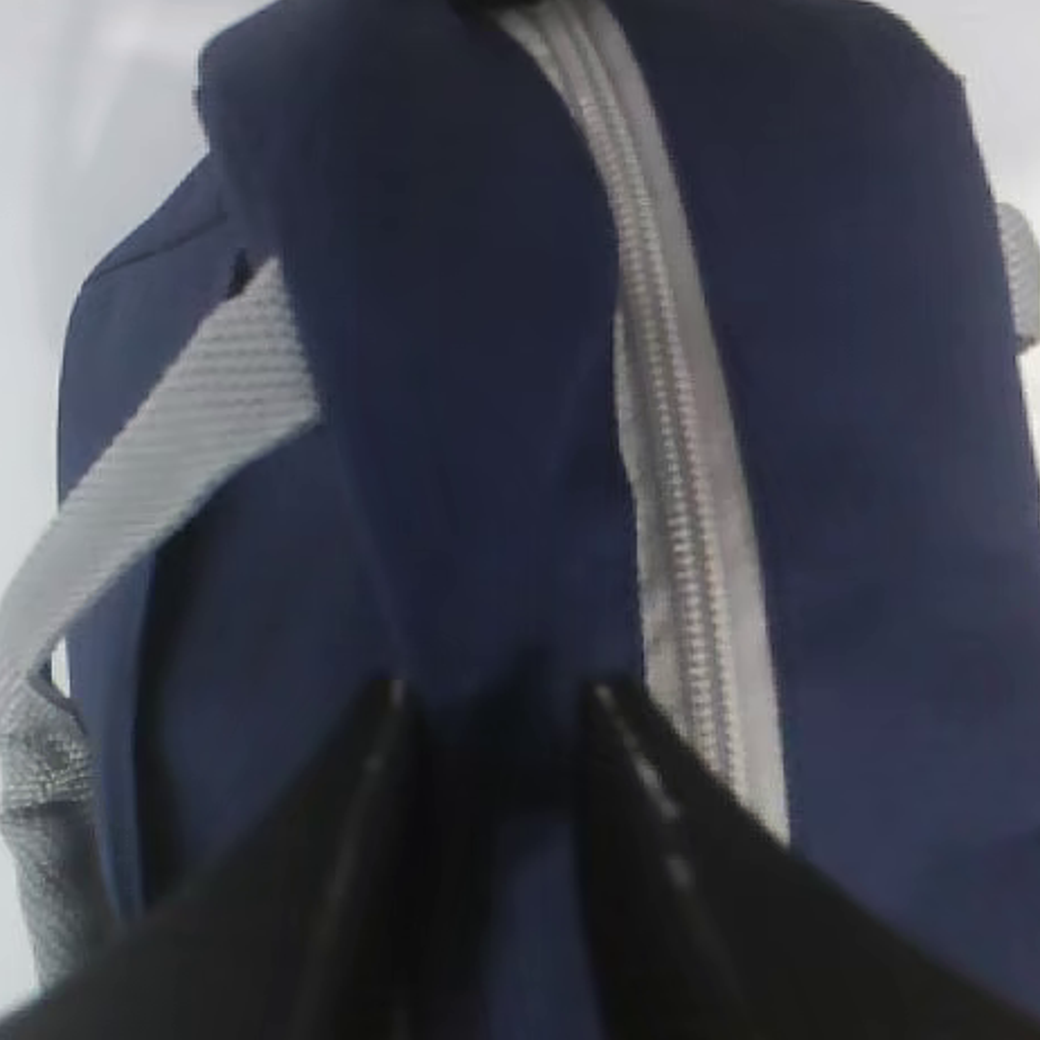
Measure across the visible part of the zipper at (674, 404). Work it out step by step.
Real size ≈ 1.3 cm
Edges: (617, 418), (726, 393)
Apparent size = √((726 - 617)² + (418 - 393)²) = 112 px
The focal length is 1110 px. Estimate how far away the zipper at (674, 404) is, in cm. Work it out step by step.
Distance = focal length × real size / apparent size = 1110 × 1.3 / 112 = 12.9 cm
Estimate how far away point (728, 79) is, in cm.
13.4
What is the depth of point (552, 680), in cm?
11.7
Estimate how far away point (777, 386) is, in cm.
13.3
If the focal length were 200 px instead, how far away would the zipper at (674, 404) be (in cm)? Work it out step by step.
Distance = focal length × real size / apparent size = 200 × 1.3 / 112 = 2.3 cm
